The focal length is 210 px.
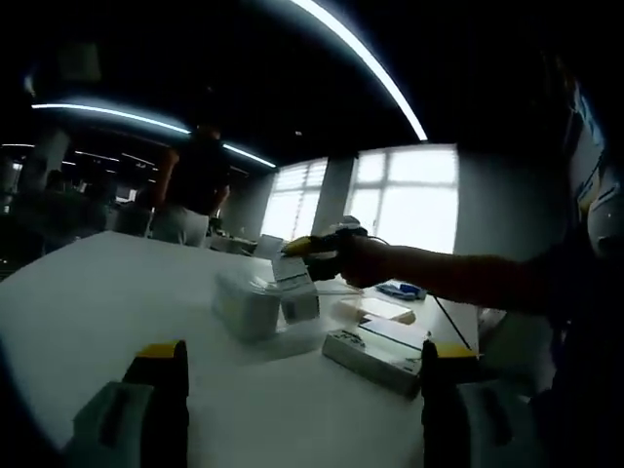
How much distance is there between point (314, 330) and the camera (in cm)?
32.4

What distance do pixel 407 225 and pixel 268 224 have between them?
2988mm

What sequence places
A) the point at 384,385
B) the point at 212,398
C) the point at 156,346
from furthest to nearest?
1. the point at 384,385
2. the point at 212,398
3. the point at 156,346

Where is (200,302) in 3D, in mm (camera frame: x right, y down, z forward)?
(-186, 95, 309)

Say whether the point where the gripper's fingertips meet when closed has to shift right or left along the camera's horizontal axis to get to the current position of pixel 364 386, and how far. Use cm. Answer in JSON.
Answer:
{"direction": "right", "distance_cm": 6.2}

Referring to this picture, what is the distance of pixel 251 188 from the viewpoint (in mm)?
5052

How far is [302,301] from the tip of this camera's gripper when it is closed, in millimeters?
136

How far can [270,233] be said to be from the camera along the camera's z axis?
430.5 centimetres

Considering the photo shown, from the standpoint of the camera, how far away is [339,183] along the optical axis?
10.226 feet

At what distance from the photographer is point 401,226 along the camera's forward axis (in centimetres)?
230.6

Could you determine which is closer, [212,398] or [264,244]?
[212,398]

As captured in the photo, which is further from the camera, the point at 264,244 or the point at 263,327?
the point at 264,244

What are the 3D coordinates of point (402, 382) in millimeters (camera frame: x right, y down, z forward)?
(99, 144, 167)

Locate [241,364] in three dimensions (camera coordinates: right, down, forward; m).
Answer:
(-0.070, 0.121, 0.181)

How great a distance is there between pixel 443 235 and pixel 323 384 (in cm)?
227.8

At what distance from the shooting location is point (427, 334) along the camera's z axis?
0.29m

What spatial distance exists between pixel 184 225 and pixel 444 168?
268.4 cm

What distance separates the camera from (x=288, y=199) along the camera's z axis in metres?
4.08

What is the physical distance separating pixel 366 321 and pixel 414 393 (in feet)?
0.69

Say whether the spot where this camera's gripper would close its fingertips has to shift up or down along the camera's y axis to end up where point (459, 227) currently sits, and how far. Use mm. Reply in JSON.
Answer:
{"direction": "up", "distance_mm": 259}

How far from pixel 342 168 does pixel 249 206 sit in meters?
2.75

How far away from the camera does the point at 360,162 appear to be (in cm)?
291.5

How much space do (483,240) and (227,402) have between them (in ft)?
7.72

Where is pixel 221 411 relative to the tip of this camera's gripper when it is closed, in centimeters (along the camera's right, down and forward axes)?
(-6.2, 7.1, -1.9)

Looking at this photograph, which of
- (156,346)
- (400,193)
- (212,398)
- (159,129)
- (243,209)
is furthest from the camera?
(243,209)

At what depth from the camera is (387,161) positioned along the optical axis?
2.55 metres

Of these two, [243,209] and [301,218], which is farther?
[243,209]
